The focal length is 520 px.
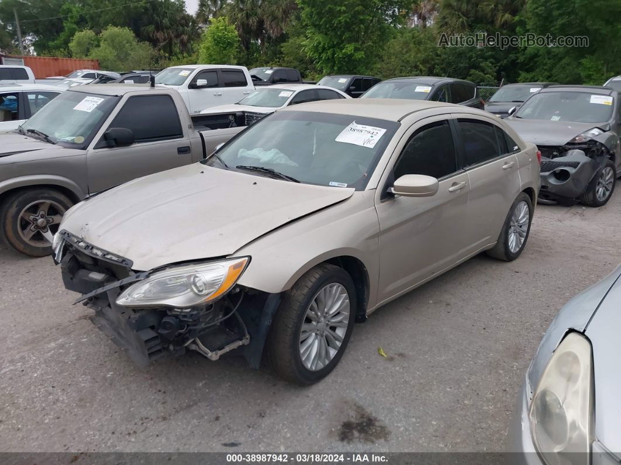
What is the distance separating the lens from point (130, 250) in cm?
302

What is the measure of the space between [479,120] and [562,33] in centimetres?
1685

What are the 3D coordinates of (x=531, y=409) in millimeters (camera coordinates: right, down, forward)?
(856, 687, 2035)

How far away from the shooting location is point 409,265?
3963 mm

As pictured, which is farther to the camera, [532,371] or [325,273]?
[325,273]

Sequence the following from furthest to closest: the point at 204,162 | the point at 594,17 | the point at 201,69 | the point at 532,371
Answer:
the point at 594,17 > the point at 201,69 > the point at 204,162 > the point at 532,371

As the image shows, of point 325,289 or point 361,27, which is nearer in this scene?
point 325,289

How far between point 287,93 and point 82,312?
8.46 m

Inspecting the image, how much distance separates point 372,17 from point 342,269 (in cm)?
1763

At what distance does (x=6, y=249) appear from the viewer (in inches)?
227

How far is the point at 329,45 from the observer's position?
1945cm

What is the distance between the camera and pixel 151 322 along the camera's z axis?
2809 mm

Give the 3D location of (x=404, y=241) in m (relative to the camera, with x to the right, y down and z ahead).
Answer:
(0.69, 0.07, 3.84)

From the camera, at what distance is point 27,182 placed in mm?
5227

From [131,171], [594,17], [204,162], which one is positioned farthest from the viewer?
[594,17]

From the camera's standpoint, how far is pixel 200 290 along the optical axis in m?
2.77

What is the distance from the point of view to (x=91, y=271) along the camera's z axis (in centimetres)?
327

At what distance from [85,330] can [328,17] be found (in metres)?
17.2

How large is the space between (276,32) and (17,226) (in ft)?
103

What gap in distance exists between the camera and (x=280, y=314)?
3.04 m

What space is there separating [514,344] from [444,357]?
0.62 m

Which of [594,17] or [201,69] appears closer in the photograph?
[201,69]

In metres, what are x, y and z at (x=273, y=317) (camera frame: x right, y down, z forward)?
(-0.21, 0.49, 3.04)
